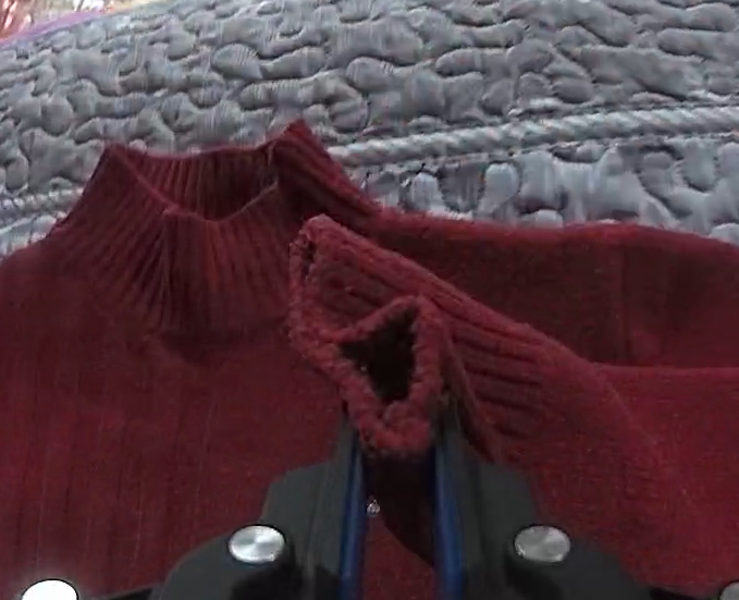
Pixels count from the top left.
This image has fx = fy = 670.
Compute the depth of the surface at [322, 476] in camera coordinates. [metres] 0.104 m.
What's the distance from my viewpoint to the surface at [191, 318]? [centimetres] 25.5 cm.
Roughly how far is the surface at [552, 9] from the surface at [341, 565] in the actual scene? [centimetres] 24.7 cm.
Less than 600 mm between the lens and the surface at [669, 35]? Yep.
